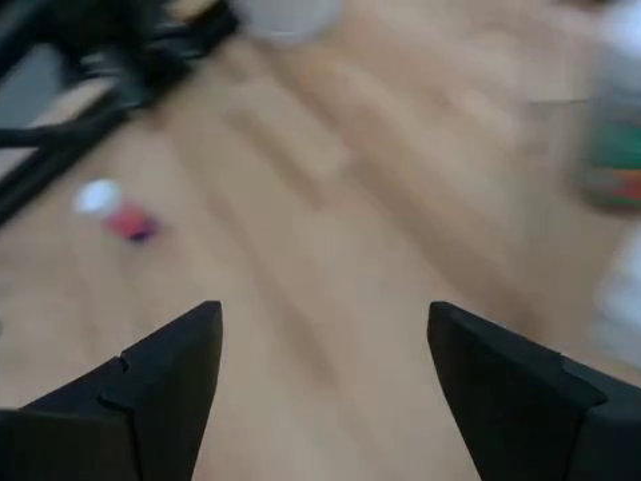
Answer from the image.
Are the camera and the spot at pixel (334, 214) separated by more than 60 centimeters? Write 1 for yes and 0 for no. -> 0
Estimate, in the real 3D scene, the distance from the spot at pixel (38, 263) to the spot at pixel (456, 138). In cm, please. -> Best guess: 50.6 centimeters.
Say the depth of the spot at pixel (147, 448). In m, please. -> The spot at pixel (147, 448) sits about 0.061 meters away.
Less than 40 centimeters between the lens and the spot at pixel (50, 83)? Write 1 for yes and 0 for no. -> 0
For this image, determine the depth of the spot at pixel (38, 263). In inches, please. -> 20.3 inches from the camera.
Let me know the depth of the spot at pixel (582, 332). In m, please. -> About 0.251 meters.
